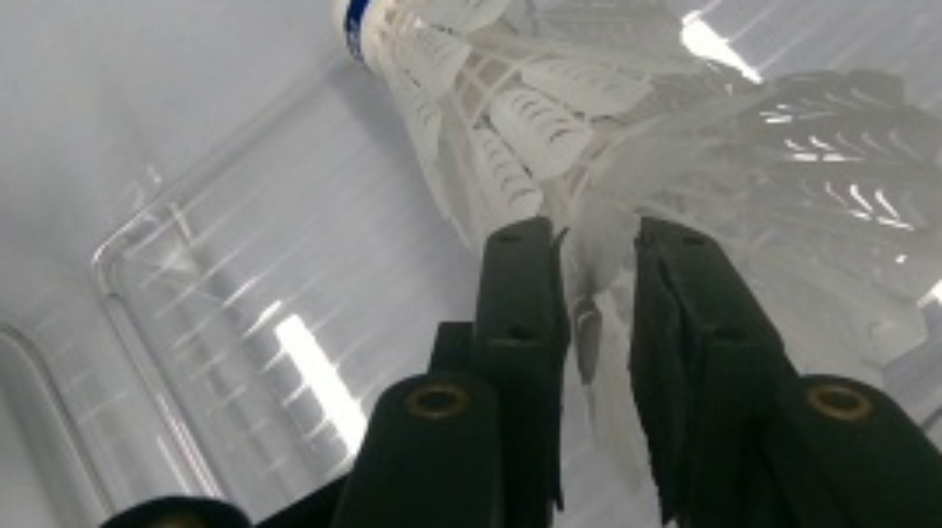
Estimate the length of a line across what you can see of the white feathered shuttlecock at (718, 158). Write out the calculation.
Physical span ≈ 9.7 cm
Opposite edges: (437, 198), (940, 127)
Apparent span = √((940 − 437)² + (198 − 127)²) = 508 px
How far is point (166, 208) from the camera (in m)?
0.21
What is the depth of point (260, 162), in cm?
20.4
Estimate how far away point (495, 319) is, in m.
0.08
